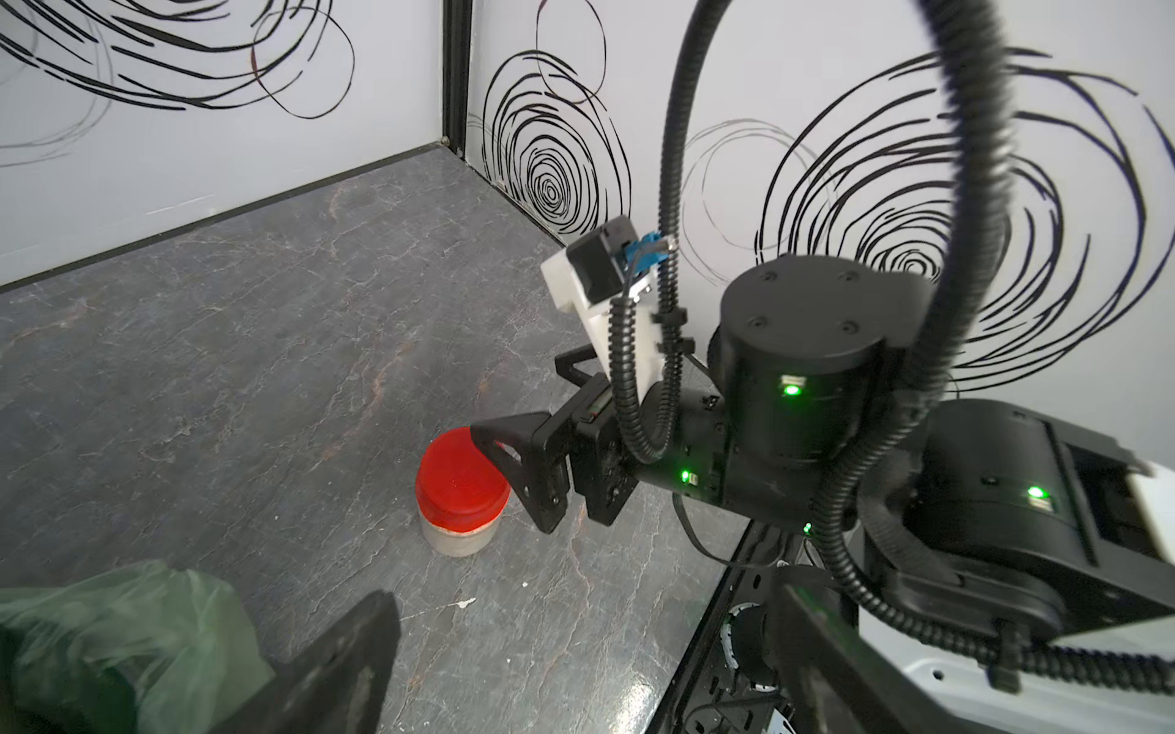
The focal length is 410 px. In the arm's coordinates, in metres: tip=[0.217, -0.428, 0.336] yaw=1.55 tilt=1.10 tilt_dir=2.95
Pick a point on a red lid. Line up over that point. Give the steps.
Red lid: at (462, 487)
Where the gripper would land: (471, 655)
Error right in the image ≈ -0.029 m
Error up in the image ≈ 0.091 m
Image right, in the arm's axes = (cos(yaw), sin(yaw)) = (cos(1.55), sin(1.55)) = (0.021, 1.000)
Image up, in the arm's axes = (-sin(yaw), cos(yaw)) = (-1.000, 0.021)
Move = error right * image right + error up * image up = -0.029 * (0.021, 1.000) + 0.091 * (-1.000, 0.021) = (-0.092, -0.027) m
New position = tip + move = (0.217, -0.428) + (-0.092, -0.027) = (0.125, -0.455) m
Length of the move = sqrt((-0.092)^2 + (-0.027)^2) = 0.096 m
Lined up to begin with (within 0.02 m)? 0.096 >= 0.02, so no
